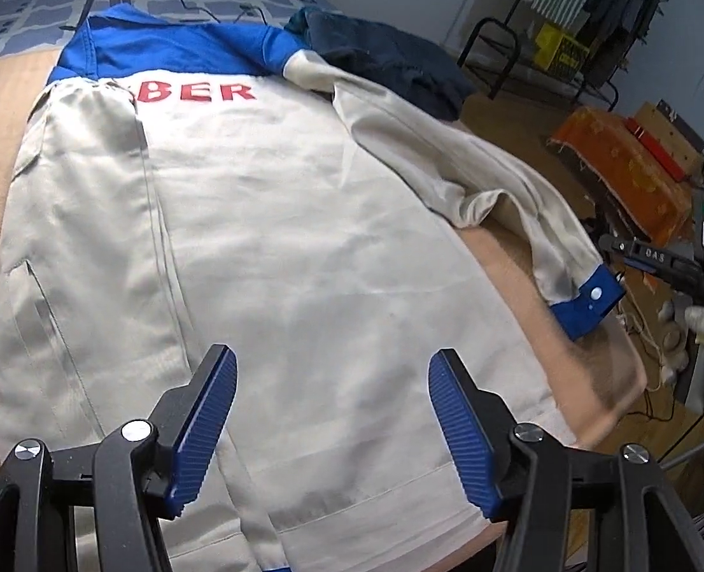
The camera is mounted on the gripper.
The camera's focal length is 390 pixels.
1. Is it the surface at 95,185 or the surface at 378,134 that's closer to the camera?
the surface at 95,185
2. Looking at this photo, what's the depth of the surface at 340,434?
25.7 centimeters
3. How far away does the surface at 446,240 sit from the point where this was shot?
42.2 centimeters
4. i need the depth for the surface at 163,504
6.4 centimeters
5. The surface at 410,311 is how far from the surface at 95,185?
29.6 centimeters
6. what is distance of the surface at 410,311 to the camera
34.3 centimeters
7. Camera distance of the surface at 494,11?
202.4 centimeters
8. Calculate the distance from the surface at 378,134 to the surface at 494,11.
242.8 centimeters
